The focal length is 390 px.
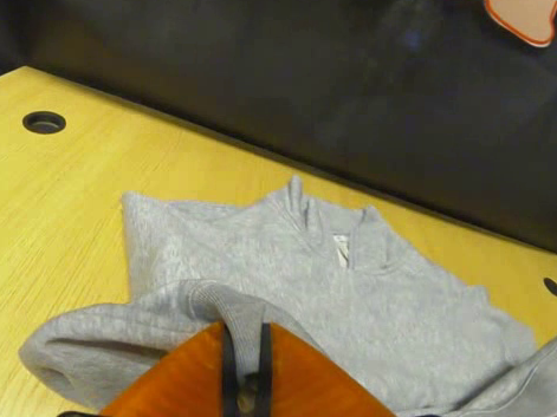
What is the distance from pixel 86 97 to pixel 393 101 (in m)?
0.407

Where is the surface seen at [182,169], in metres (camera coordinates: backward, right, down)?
(-0.411, -0.107, -0.049)

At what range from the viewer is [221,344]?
125 millimetres

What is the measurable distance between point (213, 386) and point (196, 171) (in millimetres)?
345

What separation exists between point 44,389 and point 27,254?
0.120 metres

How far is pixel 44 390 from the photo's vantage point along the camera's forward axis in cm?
16.9

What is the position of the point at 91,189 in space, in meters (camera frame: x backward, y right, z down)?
(-0.326, -0.176, -0.017)

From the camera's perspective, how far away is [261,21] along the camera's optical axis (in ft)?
1.256

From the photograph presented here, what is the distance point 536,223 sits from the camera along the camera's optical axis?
0.559m

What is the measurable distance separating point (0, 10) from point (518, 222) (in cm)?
90.1

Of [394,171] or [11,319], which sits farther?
[394,171]

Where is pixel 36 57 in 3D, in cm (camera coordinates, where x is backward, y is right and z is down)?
(-41.8, -34.6, -23.8)

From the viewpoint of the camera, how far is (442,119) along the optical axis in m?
0.452

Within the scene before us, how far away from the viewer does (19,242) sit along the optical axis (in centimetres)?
24.4

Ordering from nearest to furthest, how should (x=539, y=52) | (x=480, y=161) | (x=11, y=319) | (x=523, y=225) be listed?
(x=11, y=319) → (x=539, y=52) → (x=480, y=161) → (x=523, y=225)

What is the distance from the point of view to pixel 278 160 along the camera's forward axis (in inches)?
19.87

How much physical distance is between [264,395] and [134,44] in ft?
1.506

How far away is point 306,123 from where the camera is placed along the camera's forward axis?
46.7 centimetres

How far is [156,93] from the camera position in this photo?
0.451 metres

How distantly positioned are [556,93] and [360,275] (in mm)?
412

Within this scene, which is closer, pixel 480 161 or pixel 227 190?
pixel 227 190

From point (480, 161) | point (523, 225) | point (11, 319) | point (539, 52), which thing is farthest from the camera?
point (523, 225)

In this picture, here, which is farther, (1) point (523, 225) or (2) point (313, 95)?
(1) point (523, 225)
